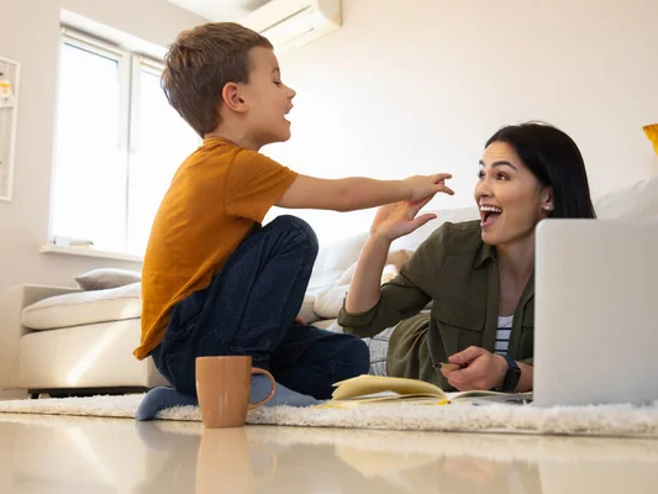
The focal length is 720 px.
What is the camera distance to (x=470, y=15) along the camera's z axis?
380 cm

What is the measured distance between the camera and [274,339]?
135 centimetres

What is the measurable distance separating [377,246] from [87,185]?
3.60 metres

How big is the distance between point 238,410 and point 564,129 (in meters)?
2.63

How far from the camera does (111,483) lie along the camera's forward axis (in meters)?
0.60

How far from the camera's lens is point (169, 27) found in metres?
5.03

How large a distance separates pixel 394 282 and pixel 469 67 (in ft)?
8.04

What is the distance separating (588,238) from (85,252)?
12.5 feet

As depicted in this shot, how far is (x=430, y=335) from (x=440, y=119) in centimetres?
248

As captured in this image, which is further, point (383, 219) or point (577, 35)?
point (577, 35)

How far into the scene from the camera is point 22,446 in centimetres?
97

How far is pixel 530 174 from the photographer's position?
158 centimetres

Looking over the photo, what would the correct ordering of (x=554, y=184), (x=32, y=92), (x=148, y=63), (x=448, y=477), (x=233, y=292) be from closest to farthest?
(x=448, y=477)
(x=233, y=292)
(x=554, y=184)
(x=32, y=92)
(x=148, y=63)

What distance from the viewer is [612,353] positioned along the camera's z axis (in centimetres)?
90

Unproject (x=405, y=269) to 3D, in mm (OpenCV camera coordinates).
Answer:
(172, 51, 1618)

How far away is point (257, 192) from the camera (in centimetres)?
135

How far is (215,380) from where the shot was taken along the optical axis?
43.2 inches

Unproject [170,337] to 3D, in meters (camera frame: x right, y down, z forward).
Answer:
(-0.29, 0.17, 1.33)

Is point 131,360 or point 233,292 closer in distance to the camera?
point 233,292

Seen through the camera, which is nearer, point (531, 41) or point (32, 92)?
point (531, 41)

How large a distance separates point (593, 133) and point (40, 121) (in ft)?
9.97

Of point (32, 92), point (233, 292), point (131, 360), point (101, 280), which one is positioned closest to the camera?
point (233, 292)

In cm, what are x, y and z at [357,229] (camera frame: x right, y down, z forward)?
(17, -11, 427)
